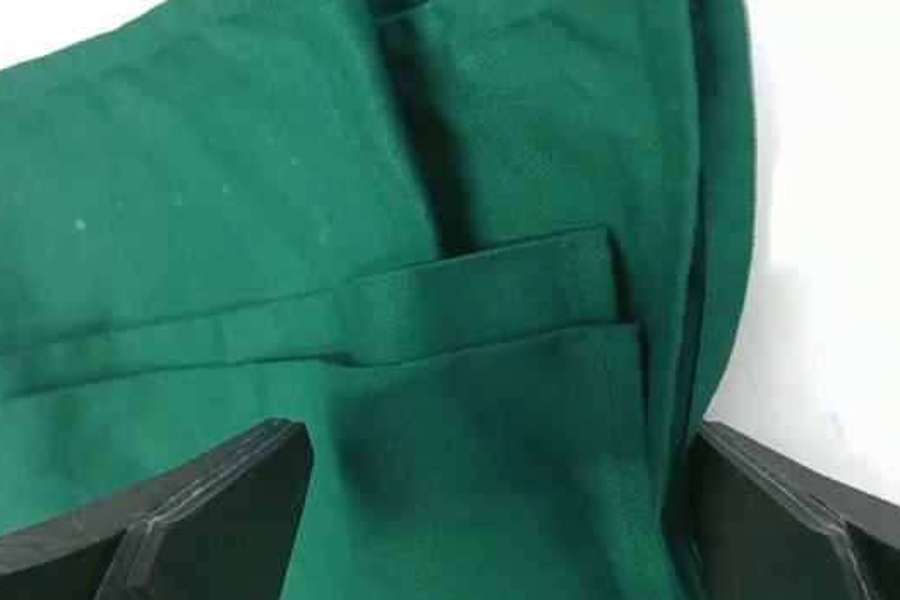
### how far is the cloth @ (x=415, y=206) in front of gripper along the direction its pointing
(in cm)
3.0 cm

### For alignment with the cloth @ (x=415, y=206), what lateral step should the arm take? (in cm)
1.3 cm left

